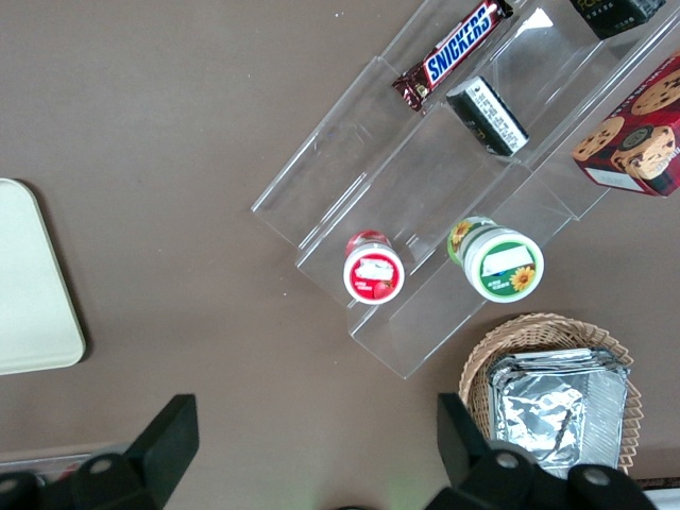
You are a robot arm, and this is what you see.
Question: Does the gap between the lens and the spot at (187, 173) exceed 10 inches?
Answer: Yes.

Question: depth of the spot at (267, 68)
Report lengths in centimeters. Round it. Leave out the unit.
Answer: 48

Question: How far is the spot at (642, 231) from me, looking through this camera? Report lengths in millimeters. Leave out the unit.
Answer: 534

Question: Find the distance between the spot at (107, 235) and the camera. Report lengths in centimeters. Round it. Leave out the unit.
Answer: 54

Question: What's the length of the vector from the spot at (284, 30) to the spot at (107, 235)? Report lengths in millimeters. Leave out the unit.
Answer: 344

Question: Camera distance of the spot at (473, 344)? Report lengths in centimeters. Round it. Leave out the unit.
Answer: 58

